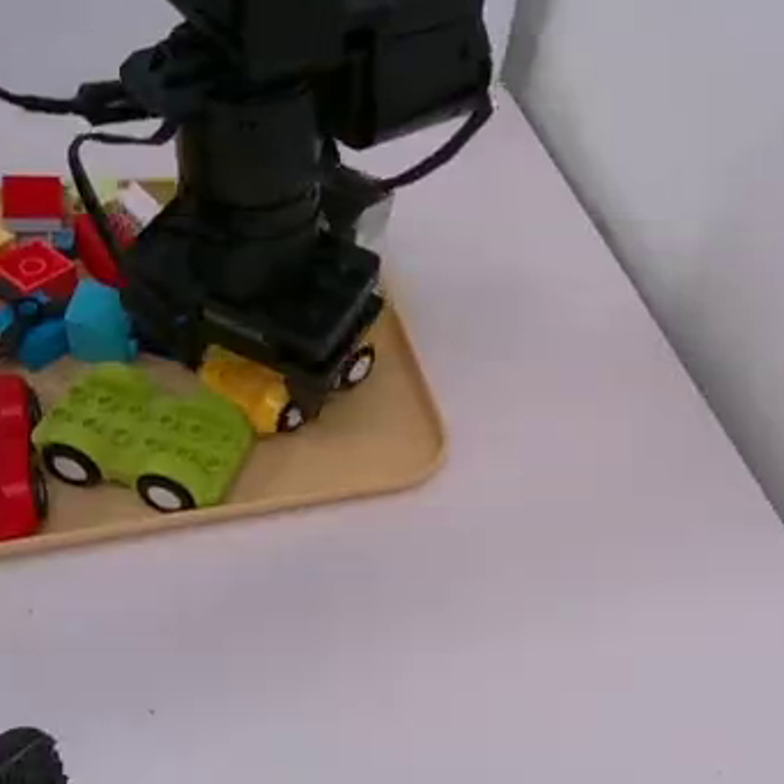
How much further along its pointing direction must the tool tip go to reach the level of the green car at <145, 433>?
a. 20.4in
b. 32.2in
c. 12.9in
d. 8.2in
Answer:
c
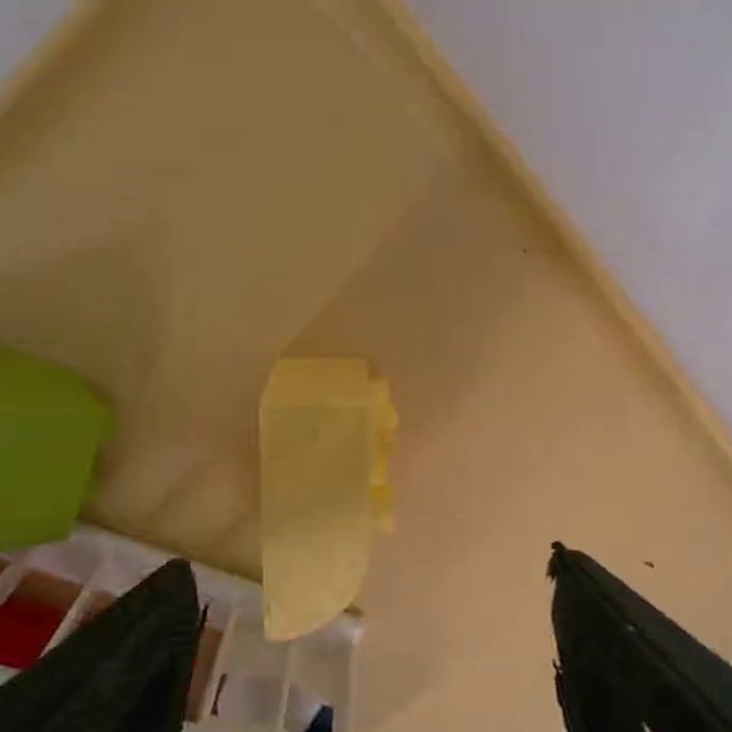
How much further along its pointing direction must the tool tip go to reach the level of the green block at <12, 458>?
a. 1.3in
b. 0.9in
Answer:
b
